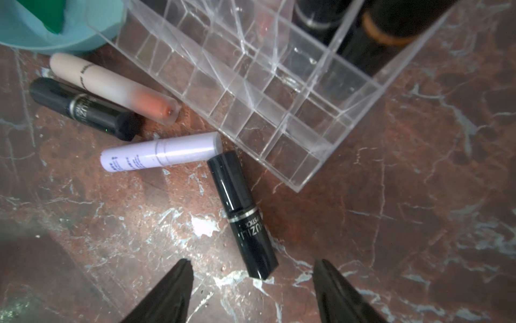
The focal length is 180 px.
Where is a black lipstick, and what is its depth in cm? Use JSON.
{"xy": [240, 207], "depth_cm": 10.9}
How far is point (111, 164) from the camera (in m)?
0.122
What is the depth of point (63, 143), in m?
0.145
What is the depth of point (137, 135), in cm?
13.8
